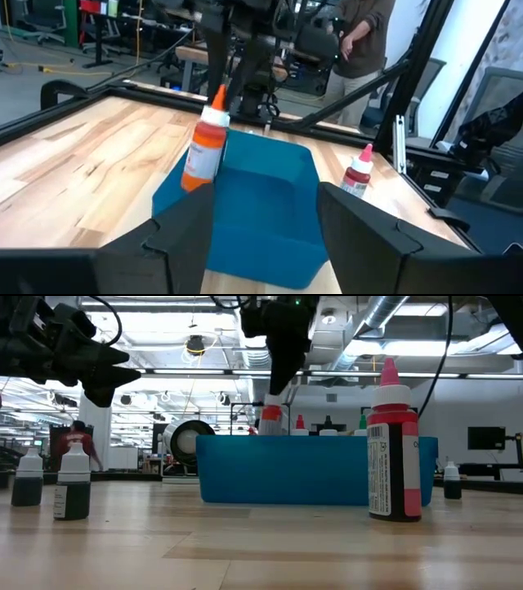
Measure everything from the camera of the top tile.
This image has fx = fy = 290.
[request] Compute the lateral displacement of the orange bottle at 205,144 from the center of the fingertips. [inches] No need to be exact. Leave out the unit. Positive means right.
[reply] -2
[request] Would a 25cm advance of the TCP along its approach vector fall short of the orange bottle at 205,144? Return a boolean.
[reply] false
